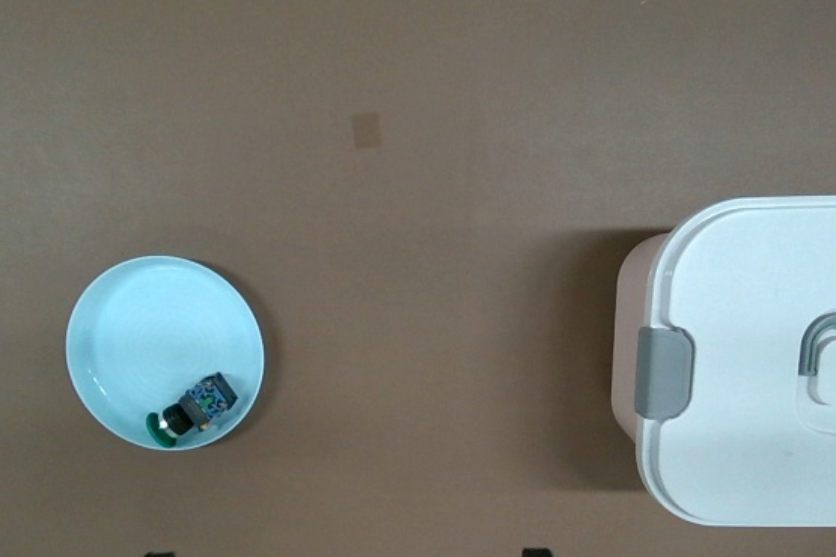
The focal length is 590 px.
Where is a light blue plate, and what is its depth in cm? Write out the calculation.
Location: (160, 322)
Edges: (67, 353), (264, 353)
Size in the image = 264 - 67 = 197 px
Physical size ≈ 18.6 cm
Depth = focal length · physical size / size in the image = 590 · 18.6 / 197 = 55.7 cm
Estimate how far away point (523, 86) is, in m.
0.52
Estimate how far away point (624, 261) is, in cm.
53.1
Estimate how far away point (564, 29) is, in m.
0.51
